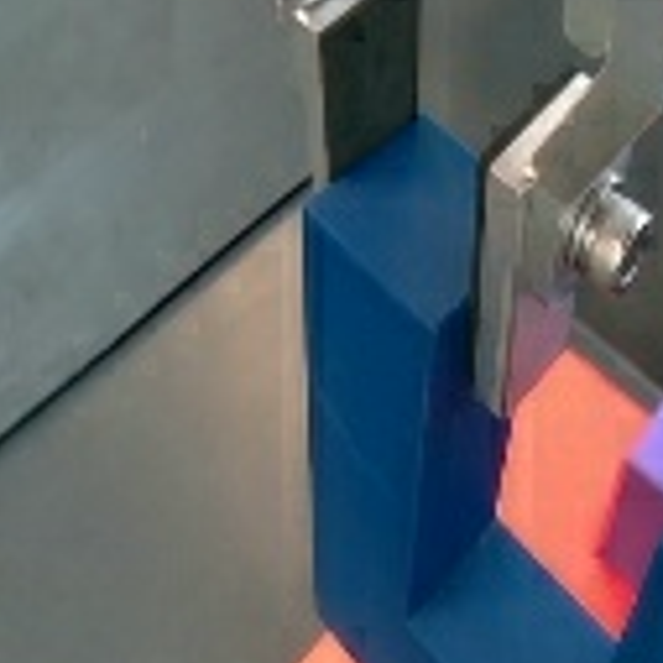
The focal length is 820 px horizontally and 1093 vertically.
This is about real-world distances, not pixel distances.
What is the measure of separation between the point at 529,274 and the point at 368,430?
0.147 ft

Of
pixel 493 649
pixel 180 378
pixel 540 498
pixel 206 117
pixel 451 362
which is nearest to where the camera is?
pixel 451 362

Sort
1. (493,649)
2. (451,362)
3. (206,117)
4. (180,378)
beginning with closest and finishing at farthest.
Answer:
(451,362), (493,649), (180,378), (206,117)

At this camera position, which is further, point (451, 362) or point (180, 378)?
point (180, 378)

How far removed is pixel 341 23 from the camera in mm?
130

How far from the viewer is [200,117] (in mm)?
530

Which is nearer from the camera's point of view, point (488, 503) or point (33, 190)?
point (488, 503)

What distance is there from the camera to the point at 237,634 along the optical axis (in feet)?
1.283

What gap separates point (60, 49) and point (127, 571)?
9.26 inches

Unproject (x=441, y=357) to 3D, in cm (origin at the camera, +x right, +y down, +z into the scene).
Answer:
(1.8, 0.3, 12.9)

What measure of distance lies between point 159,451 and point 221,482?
4.0cm

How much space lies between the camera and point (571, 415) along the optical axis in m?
0.378

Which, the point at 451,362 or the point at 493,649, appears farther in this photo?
the point at 493,649

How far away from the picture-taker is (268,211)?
546 millimetres

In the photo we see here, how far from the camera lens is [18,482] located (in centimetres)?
45.0

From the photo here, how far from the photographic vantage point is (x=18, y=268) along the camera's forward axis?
1.557 feet

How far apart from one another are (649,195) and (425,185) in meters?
0.333

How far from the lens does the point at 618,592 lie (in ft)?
1.070

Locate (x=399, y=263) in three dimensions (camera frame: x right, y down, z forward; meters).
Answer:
(0.011, -0.008, 0.131)

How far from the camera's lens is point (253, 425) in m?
0.458

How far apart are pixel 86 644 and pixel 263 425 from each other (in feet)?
0.418

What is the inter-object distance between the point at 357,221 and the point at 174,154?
402 mm

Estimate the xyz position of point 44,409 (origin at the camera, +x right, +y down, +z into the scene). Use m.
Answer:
(-0.163, 0.035, 0.475)
